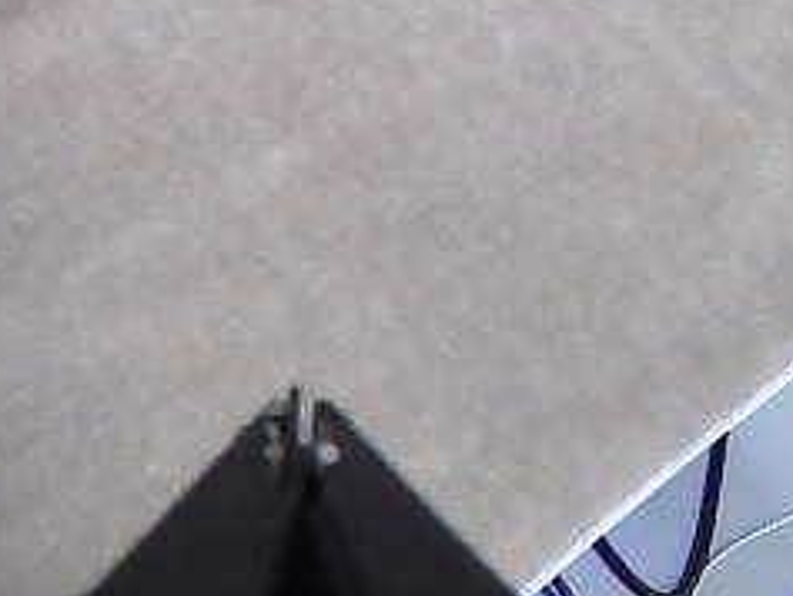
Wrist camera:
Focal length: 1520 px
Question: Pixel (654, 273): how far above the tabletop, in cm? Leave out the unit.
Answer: 0.0

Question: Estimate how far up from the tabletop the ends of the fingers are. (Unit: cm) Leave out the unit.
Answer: 18.9

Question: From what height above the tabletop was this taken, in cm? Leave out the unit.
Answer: 31.3

